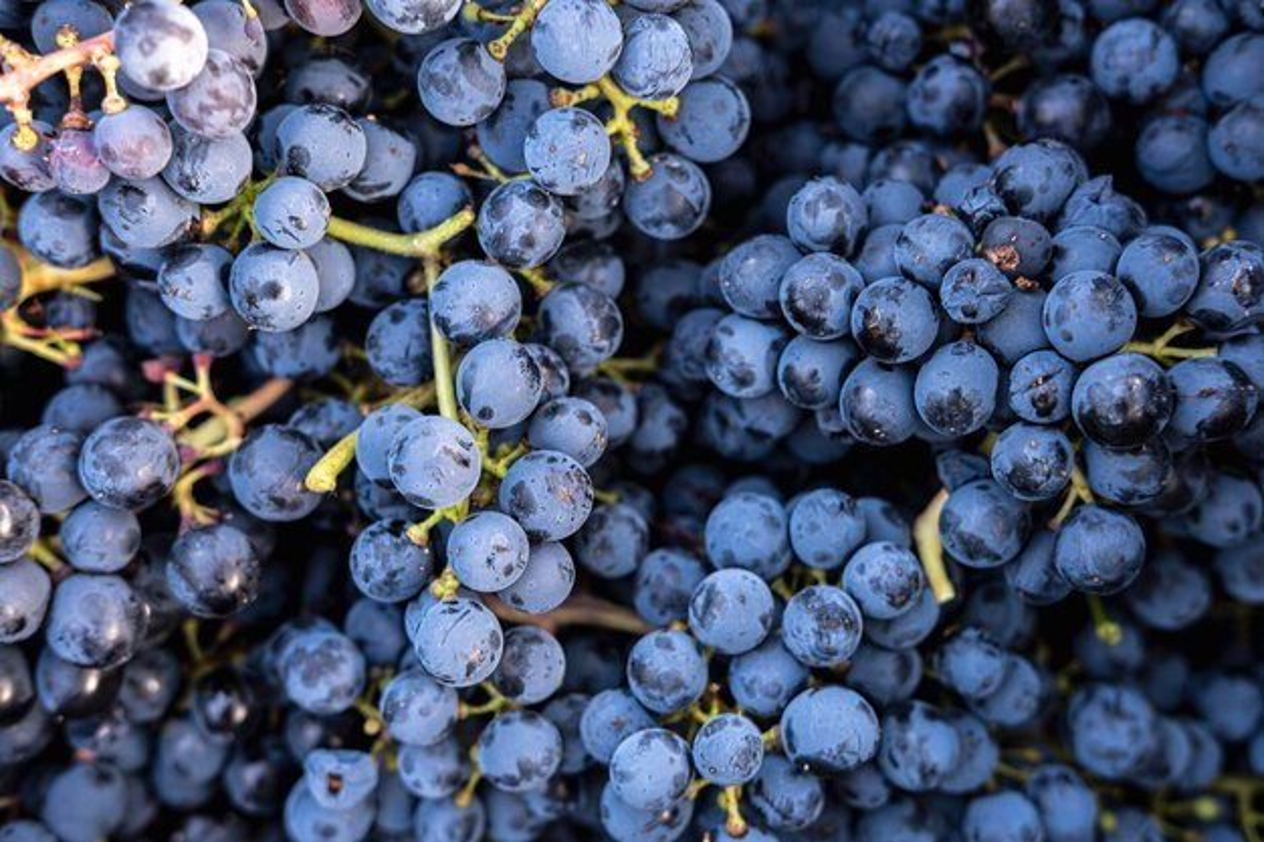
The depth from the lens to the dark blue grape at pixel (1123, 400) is 26.4 centimeters.
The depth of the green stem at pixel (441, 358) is 27.9 centimeters.
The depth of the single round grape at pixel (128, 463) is 28.0 centimeters.
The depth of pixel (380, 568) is 27.8 centimeters.
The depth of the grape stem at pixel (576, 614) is 30.5 centimeters.
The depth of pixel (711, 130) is 29.3 centimeters.
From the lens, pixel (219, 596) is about 28.7 centimeters away.
